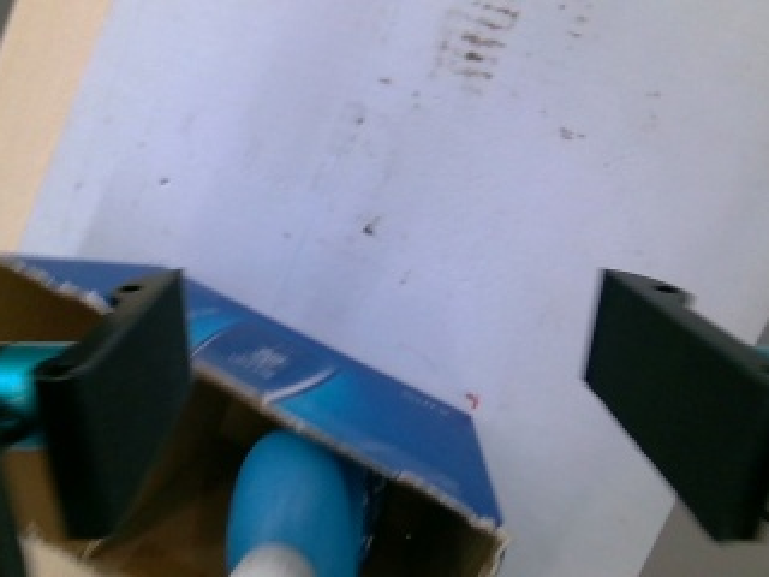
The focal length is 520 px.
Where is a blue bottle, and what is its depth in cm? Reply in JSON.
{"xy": [299, 501], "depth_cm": 21.0}
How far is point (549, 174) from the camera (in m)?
0.34
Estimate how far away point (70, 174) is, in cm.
38.5
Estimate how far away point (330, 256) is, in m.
0.36
